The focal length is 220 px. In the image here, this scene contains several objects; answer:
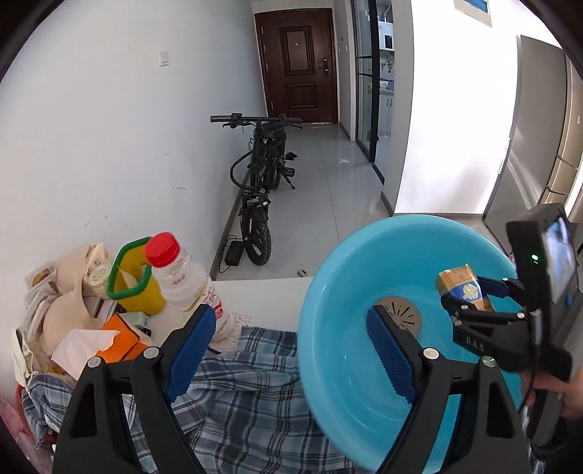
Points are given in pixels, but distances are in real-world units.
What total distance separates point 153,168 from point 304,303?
884mm

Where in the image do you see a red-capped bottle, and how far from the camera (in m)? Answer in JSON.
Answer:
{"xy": [182, 280], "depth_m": 0.225}

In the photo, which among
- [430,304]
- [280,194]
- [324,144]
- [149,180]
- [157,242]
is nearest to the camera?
[157,242]

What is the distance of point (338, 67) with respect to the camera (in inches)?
106.29

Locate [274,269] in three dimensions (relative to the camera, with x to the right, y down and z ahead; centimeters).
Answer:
(-10.3, 14.5, 136.4)

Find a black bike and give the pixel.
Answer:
(262,171)

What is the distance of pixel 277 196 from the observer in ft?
6.337

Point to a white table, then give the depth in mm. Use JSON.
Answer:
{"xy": [262, 291], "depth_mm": 389}

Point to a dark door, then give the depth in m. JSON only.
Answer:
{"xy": [299, 61], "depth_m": 2.706}

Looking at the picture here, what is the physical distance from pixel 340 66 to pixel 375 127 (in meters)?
1.591

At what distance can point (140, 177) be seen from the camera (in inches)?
26.67

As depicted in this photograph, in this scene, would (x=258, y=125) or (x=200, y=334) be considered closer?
(x=200, y=334)

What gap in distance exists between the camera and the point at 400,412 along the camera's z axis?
199 mm

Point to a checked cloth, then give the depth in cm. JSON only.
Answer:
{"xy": [247, 393], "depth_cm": 23.5}

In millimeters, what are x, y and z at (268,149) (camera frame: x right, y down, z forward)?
(-168, -705, 1525)

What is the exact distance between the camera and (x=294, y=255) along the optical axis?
143.1 cm

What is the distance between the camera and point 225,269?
139.8 centimetres

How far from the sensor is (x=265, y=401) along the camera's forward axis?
0.235 metres

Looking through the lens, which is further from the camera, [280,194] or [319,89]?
[319,89]

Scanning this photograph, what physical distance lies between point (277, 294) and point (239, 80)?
236.6 centimetres

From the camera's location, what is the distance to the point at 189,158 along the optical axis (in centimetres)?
105.2

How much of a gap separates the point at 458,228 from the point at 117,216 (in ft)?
2.841

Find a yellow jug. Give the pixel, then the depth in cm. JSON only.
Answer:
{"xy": [140, 287], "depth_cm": 30.3}
